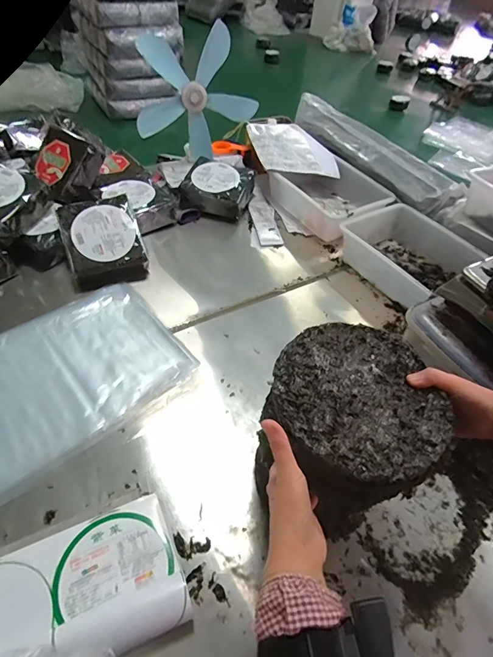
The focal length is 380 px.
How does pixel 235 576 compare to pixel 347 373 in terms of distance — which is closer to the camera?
pixel 347 373

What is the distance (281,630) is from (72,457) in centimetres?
51.6

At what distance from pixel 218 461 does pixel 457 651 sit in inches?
17.50

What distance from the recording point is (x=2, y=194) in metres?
0.939

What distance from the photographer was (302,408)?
417 millimetres

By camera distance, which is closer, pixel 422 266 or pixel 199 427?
pixel 199 427

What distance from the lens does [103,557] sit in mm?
564

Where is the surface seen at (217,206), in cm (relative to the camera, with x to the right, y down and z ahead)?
(-9.0, -37.9, 117.4)

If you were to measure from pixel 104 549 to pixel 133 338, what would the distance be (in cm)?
43.6

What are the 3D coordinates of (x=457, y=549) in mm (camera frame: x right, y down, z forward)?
(353, 370, 632)

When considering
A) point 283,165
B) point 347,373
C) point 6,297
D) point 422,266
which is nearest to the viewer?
point 347,373

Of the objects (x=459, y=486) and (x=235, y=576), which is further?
(x=459, y=486)

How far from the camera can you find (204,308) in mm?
954

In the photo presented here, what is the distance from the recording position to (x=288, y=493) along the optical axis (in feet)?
1.199

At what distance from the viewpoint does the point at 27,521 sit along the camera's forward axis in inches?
24.43

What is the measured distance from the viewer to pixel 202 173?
3.872 feet

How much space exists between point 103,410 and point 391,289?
76.0cm

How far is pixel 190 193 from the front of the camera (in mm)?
1164

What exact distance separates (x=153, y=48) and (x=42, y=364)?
93.2cm

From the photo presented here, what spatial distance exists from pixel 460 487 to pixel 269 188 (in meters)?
1.011

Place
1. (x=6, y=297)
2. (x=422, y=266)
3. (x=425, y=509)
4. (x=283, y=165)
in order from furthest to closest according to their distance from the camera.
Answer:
(x=283, y=165) → (x=422, y=266) → (x=6, y=297) → (x=425, y=509)

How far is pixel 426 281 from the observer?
1069 mm

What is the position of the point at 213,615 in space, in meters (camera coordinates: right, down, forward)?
(-0.048, 0.423, 0.556)
